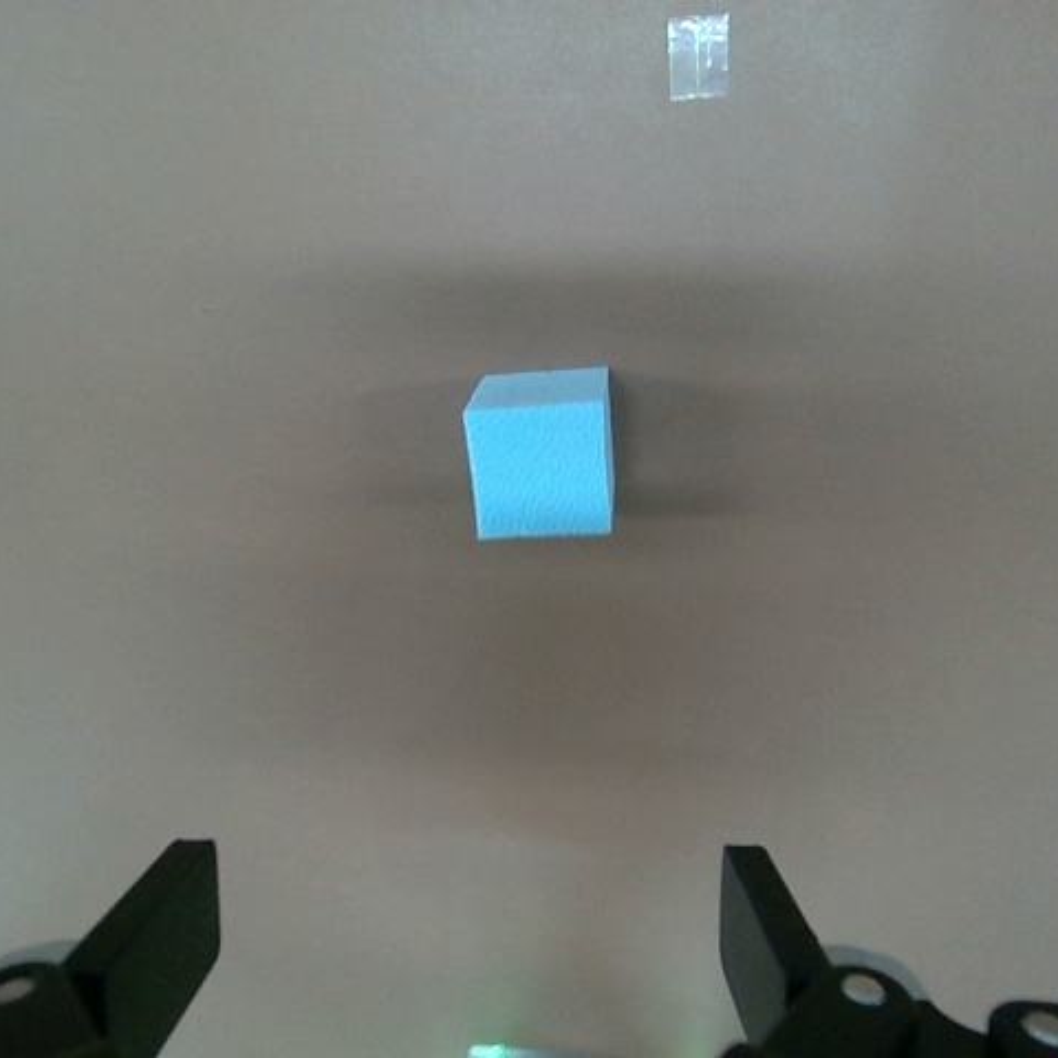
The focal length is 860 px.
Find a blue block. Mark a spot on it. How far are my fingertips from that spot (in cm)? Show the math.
Where the fingertips would meet: pixel (473, 861), depth ≈ 16.4 cm
Blue block: pixel (543, 455), depth ≈ 35.8 cm
Forward = object depth − fingertip depth = 35.8 − 16.4 = 19.4 cm
Right of the fingertips ≈ 1.7 cm
Down from the fingertips ≈ -9.7 cm
Straight-line distance = √(forward² + right² + down²) = √(19.4² + 1.7² + (-9.7)²) = 21.8 cm
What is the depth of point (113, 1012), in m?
0.114
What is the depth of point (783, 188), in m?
0.363
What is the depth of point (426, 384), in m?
0.417
